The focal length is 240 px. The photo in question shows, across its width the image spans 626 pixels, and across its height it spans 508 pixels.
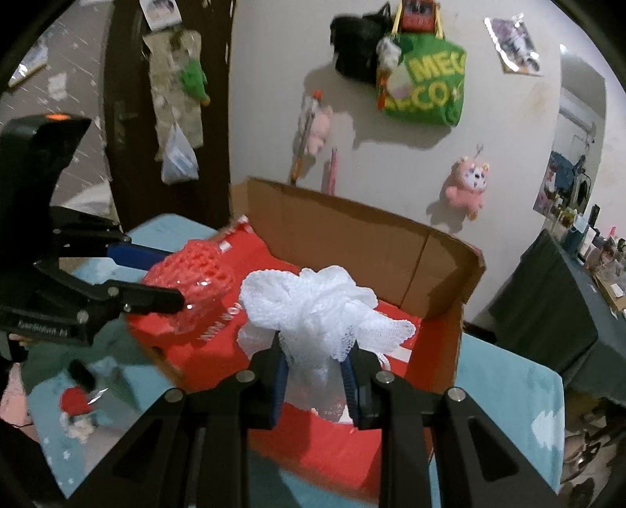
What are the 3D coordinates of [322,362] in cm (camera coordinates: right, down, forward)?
(0.4, 4.0, 10.0)

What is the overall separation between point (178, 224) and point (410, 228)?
507 millimetres

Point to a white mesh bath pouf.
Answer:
(317, 309)

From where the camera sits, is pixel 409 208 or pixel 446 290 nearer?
pixel 446 290

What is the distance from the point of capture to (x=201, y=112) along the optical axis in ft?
3.441

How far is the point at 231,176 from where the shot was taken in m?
1.514

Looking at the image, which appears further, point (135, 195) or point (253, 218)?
point (135, 195)

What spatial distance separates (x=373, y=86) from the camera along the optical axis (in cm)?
79.4

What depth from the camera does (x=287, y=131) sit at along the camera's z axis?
112.9 cm

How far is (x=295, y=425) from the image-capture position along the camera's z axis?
206 millimetres

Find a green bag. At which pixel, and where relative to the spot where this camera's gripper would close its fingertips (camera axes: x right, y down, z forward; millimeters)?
(425,82), offset (385, -691, 443)

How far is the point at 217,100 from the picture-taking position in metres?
1.092

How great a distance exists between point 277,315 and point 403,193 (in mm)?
1077

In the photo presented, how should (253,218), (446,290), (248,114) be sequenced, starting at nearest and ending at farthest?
(446,290) < (253,218) < (248,114)

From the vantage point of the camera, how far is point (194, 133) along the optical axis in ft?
3.521

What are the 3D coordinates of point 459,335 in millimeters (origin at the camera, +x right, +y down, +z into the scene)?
(154, 68, 213)

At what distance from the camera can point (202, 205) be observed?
139.7cm

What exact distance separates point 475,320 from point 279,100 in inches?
64.76

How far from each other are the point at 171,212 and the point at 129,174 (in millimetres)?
378
